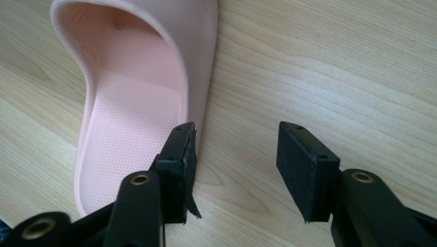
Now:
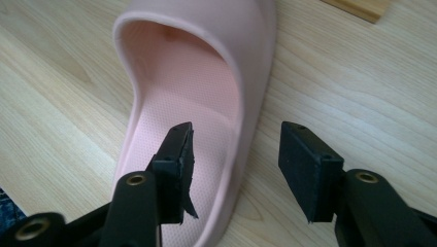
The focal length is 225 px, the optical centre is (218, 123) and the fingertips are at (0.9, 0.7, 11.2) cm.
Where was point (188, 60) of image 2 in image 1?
[137, 45]
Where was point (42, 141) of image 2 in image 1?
[5, 141]
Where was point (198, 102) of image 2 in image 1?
[149, 81]
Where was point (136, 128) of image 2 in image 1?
[92, 112]
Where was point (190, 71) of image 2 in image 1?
[140, 54]
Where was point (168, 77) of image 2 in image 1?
[119, 62]
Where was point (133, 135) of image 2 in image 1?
[90, 120]
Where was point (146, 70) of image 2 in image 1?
[96, 57]
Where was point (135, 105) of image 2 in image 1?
[88, 91]
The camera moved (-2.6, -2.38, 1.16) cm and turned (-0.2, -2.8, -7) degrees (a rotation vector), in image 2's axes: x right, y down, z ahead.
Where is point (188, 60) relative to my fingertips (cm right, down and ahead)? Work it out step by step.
Same point in image 1: (137, 45)
Lens distortion: small
Without the rotation = (137, 45) rotated by (0.2, 2.8, 7) degrees = (159, 37)
Disparity in x = 159 - 188 = -29 px
Pixels from centre = 159 - 218 = -59 px
Depth = (focal length × move right - pixels from centre × move ahead) / disparity = (225 × (-2.6) - (-59) × 1.16) / (-29) = (-585 - (-68.44)) / (-29) = -516.56 / (-29) = 17.8 cm
Right of the camera = (x - centre x) × depth / focal length = (188 - 218) × 17.8 / 225 = -2.4 cm
Down from the camera = (y - centre y) × depth / focal length = (60 - 123) × 17.8 / 225 = -5.0 cm
Offset = (right, down, depth) - fingertips = (-2.4, -5.0, 17.8) - (0.9, 0.7, 11.2) = (-3.3, -5.7, 6.6) cm
Would closing now pinch that exact spot? no
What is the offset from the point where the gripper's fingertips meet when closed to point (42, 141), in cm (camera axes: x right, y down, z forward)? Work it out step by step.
Same point in image 1: (5, 141)
Lens distortion: small
Without the rotation = (5, 141) rotated by (0.2, 2.8, 7) degrees = (24, 115)
Disparity in y = 115 - 141 = -26 px
Pixels from centre = 115 - 123 = -8 px
Depth = (focal length × move down - pixels from centre × move ahead) / disparity = (225 × (-2.38) - (-8) × 1.16) / (-26) = (-535.5 - (-9.28)) / (-26) = -526.22 / (-26) = 20.2 cm
Right of the camera = (x - centre x) × depth / focal length = (42 - 218) × 20.2 / 225 = -15.8 cm
Down from the camera = (y - centre y) × depth / focal length = (141 - 123) × 20.2 / 225 = 1.6 cm
Offset = (right, down, depth) - fingertips = (-15.8, 1.6, 20.2) - (0.9, 0.7, 11.2) = (-16.7, 0.9, 9.0) cm
Would closing now pinch that exact spot? no
